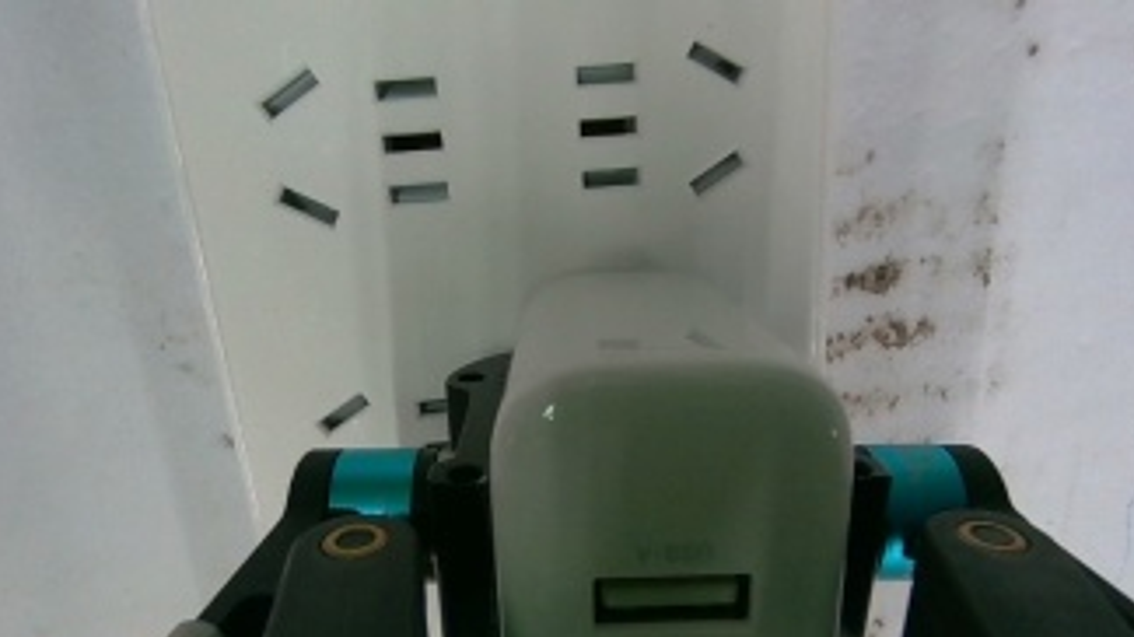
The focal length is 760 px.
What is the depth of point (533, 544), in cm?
6.8
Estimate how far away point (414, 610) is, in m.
0.07
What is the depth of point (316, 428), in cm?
10.9
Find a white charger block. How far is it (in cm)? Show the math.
Location: (673, 446)
Opposite edges: (498, 556), (841, 556)
Span in pixels = 841 - 498 = 343 px
Real span ≈ 3.1 cm
Distance = focal length * real span / span in pixels = 760 * 3.1 / 343 = 6.9 cm
